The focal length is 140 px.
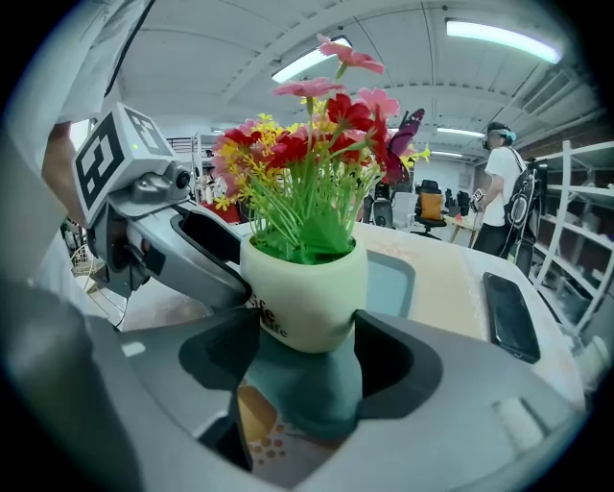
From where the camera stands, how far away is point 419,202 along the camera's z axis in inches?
89.93

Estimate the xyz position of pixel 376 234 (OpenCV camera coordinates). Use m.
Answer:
(0.185, -0.015, 0.376)

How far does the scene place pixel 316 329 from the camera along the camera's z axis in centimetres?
8.7

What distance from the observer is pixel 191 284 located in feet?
0.282

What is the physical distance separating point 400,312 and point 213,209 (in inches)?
71.90

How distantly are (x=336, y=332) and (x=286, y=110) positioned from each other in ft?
14.557

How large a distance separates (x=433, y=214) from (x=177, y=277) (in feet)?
10.365

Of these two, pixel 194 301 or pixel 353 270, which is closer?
pixel 353 270

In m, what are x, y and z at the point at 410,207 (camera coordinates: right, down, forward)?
(1.681, -0.551, 2.099)

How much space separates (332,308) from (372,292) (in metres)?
0.098

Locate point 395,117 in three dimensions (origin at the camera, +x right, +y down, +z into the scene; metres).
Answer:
(2.327, -3.289, 2.848)

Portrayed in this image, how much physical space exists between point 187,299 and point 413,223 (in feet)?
9.128

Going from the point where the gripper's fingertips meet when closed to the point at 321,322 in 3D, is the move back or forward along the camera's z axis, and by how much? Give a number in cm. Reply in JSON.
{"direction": "back", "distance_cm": 2.1}

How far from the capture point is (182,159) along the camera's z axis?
519.4 centimetres

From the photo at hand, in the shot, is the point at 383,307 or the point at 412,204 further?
the point at 412,204

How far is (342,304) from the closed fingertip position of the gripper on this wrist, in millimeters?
37

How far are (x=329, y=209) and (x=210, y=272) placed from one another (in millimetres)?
96

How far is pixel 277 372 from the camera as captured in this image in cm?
8.1

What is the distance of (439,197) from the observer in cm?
208.5

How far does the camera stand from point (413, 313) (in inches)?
4.79

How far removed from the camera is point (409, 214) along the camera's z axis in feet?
6.521

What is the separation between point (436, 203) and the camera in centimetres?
211.8

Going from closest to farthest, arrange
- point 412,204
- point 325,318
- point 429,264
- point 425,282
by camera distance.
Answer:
point 325,318
point 425,282
point 429,264
point 412,204

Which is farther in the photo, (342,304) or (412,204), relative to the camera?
(412,204)

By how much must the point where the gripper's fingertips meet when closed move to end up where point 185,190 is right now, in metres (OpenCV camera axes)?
(-0.128, -0.107, 0.019)

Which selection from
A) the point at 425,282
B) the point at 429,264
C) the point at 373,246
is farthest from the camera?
the point at 373,246

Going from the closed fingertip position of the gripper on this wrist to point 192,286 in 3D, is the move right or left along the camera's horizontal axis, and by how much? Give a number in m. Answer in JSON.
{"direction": "left", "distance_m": 0.078}
